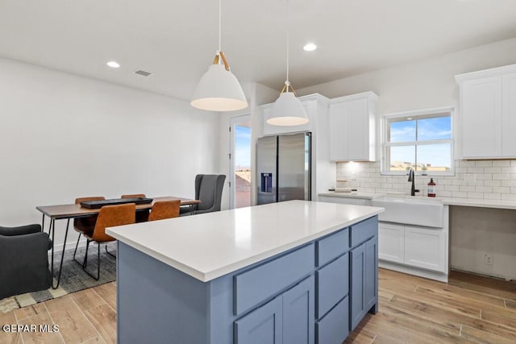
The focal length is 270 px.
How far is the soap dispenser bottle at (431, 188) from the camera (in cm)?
343.0
